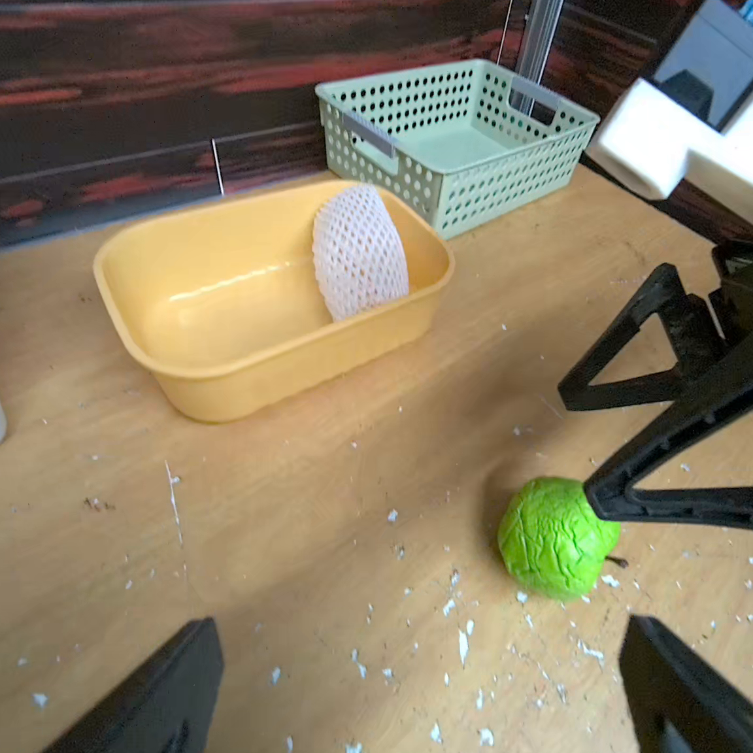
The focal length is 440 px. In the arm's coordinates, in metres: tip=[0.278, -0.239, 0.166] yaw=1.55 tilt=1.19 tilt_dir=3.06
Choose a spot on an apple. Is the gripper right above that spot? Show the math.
Apple: at (559, 539)
Going straight down, the gripper lands at: (364, 732)
Error right in the picture ≈ 0.090 m
Error up in the picture ≈ 0.070 m
Picture right, in the arm's axes = (cos(yaw), sin(yaw)) = (cos(1.55), sin(1.55)) = (0.021, 1.000)
Picture up, in the arm's axes = (-sin(yaw), cos(yaw)) = (-1.000, 0.021)
Move = error right × picture right + error up × picture up = 0.090 × (0.021, 1.000) + 0.070 × (-1.000, 0.021) = (-0.068, 0.091) m
Goal = tip + move = (0.278, -0.239) + (-0.068, 0.091) = (0.210, -0.148) m
Length of the move = √((-0.068)² + 0.091²) = 0.114 m
Lined up (within 0.02 m)? 0.114 ≥ 0.02, so no
